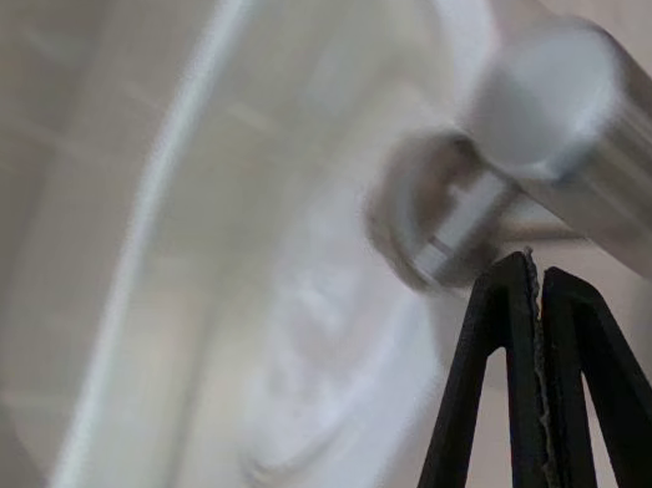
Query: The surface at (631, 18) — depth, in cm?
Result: 44.5
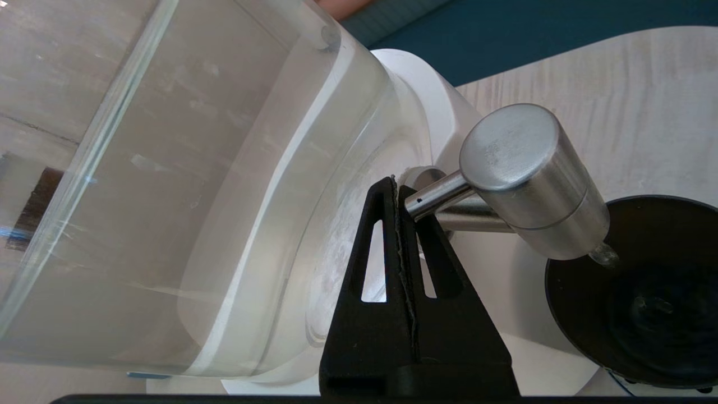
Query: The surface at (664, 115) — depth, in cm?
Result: 30.1
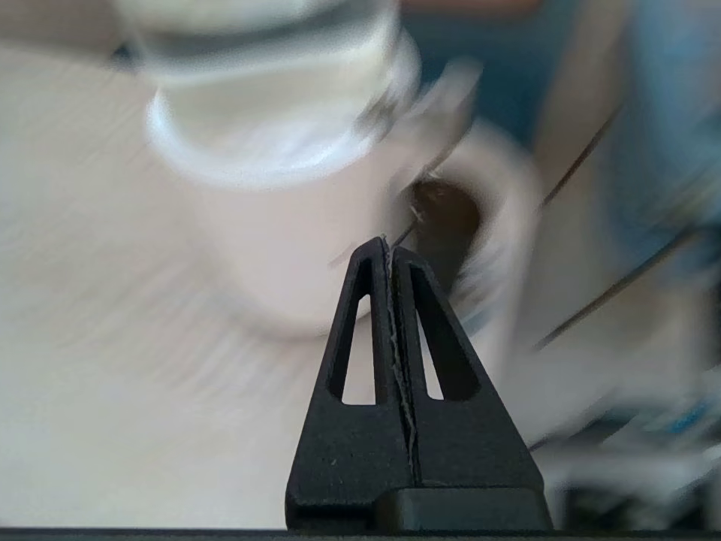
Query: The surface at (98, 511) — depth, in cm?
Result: 43.8
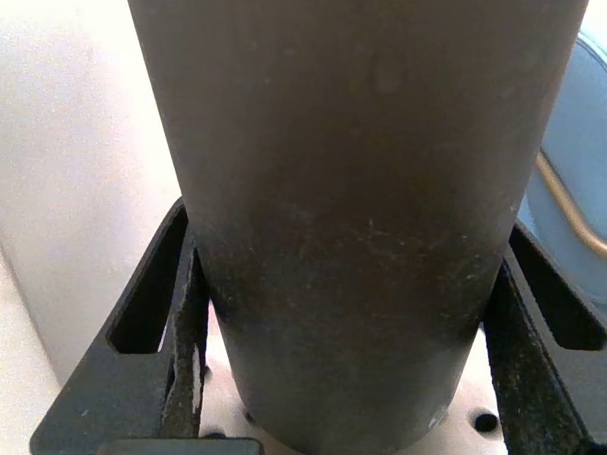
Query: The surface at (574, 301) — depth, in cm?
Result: 10.4
